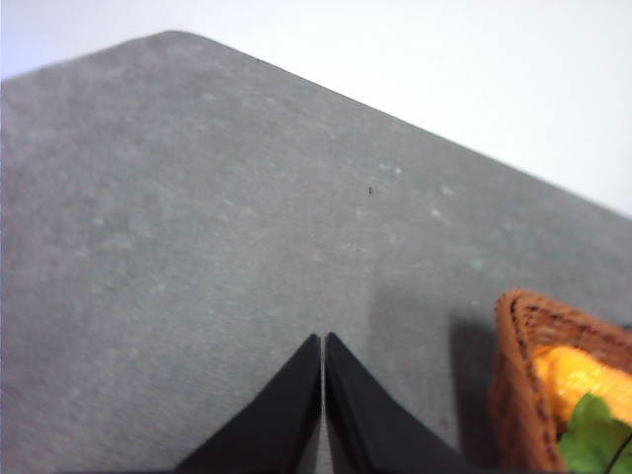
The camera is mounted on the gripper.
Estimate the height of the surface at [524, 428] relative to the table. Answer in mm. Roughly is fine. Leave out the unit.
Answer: 61
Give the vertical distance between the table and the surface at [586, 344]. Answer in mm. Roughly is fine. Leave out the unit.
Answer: 52
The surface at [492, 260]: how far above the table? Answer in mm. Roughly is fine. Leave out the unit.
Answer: 0
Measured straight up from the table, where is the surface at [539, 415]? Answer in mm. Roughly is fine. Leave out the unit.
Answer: 67
